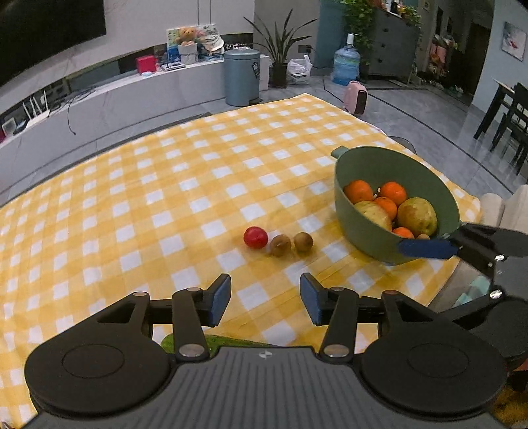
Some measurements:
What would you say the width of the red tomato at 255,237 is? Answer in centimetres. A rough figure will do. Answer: About 3 cm, judging by the image.
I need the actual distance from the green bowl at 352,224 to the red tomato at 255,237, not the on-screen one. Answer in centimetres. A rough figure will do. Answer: Just about 12 cm.
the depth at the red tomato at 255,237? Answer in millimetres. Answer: Around 311 mm.
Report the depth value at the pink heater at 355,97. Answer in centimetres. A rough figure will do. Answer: 150 cm or so.
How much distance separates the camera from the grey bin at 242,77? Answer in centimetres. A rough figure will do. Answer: That's 146 cm.
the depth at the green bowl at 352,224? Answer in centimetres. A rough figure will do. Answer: Looks like 29 cm.
